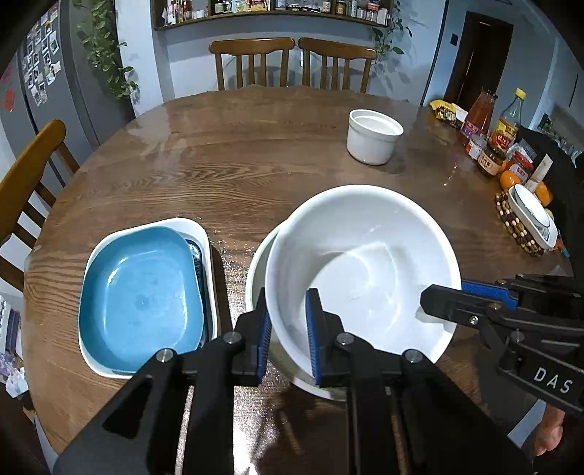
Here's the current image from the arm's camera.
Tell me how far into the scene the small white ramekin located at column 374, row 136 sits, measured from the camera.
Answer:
Approximately 265 millimeters
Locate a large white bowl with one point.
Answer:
column 365, row 267
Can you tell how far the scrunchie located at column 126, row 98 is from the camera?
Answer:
This photo doesn't show any scrunchie.
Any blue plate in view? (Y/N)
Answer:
Y
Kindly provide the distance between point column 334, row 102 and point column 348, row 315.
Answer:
Approximately 514 millimeters
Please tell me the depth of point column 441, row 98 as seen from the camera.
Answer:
Approximately 2353 millimeters
